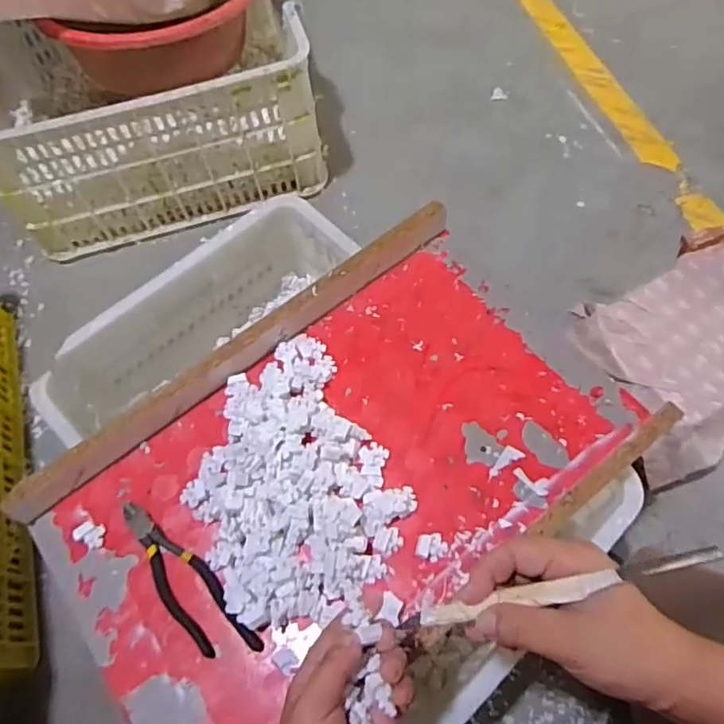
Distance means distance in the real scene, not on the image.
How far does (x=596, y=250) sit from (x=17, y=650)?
114.9cm

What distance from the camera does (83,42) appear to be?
869 mm

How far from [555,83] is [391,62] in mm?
372

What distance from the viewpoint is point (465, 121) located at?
1.290 metres

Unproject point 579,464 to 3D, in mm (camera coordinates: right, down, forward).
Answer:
(228, 107, 624)

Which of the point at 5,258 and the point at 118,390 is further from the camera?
the point at 5,258

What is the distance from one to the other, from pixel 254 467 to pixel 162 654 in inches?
7.58

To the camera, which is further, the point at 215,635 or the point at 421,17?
the point at 421,17

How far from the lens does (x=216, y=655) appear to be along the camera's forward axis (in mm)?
569

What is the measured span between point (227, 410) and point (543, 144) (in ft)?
3.058

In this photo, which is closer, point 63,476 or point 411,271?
point 63,476

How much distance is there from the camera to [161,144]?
1.024 m

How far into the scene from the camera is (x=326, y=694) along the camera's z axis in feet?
1.225

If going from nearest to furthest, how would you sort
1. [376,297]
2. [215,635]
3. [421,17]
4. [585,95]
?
[215,635]
[376,297]
[585,95]
[421,17]

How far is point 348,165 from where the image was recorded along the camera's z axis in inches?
48.93

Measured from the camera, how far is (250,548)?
594 millimetres

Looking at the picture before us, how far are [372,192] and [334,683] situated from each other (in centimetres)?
100.3

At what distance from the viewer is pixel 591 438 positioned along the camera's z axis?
2.084 ft

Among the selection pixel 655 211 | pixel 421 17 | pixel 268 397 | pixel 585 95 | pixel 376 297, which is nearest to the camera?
pixel 268 397

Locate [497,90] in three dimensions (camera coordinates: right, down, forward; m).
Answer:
(0.299, -0.599, 1.314)

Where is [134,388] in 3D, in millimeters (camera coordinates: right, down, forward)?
(-324, 38, 852)

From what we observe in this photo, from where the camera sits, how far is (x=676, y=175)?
116.9 cm

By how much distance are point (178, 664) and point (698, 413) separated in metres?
0.691
